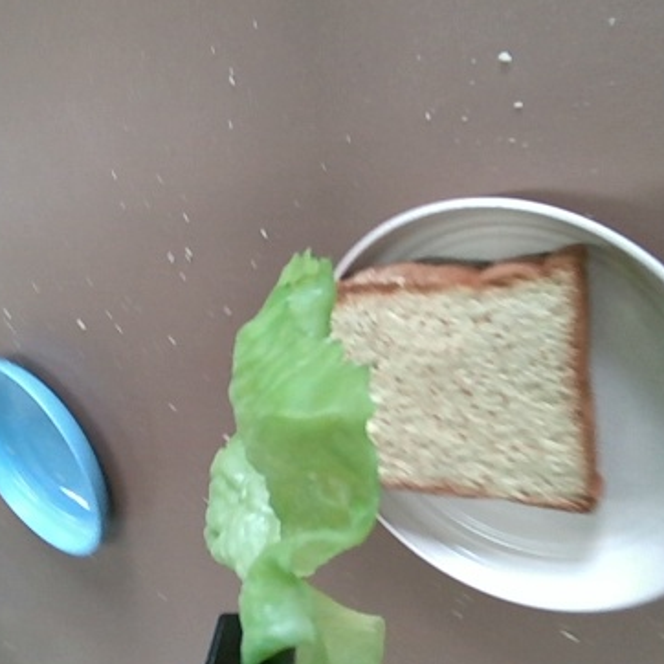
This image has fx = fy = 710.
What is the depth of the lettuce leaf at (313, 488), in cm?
16.5
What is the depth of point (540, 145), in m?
0.271
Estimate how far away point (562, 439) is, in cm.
29.5
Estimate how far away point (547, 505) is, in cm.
31.4
